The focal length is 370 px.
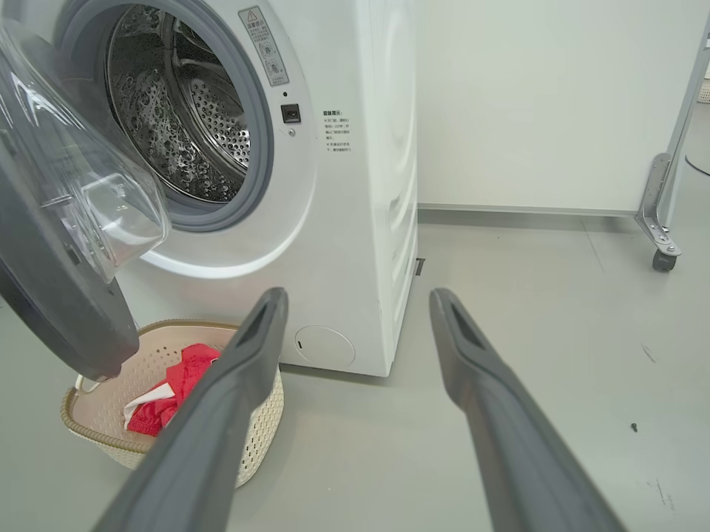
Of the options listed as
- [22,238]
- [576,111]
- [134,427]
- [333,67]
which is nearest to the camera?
[22,238]

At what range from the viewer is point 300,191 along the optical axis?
490 mm

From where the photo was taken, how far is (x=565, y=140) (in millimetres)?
926

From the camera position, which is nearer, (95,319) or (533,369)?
(95,319)

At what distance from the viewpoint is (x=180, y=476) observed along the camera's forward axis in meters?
0.055

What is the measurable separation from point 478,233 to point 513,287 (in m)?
0.288

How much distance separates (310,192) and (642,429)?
0.621m

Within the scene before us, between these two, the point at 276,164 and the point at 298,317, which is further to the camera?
the point at 298,317

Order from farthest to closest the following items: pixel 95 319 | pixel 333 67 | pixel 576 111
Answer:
pixel 576 111, pixel 333 67, pixel 95 319

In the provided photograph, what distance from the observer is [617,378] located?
0.634m

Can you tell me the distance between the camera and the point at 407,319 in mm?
820

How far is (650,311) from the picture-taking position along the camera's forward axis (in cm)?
76.9

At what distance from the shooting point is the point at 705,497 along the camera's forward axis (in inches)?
17.79

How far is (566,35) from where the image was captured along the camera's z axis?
80.8cm

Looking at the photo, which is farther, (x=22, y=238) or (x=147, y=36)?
(x=147, y=36)

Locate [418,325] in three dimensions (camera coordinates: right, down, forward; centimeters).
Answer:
(13.9, 13.0, 79.9)

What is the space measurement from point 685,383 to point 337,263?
63.8 centimetres

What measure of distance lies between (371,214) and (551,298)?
0.589 metres

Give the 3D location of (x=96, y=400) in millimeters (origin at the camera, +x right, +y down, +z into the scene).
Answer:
(-404, 208, 530)

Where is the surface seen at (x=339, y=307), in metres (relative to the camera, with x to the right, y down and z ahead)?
(-0.027, 0.065, 0.568)

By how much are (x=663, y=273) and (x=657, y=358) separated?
1.042 ft

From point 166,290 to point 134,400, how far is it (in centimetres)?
19.6

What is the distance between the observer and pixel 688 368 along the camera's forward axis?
2.090 feet
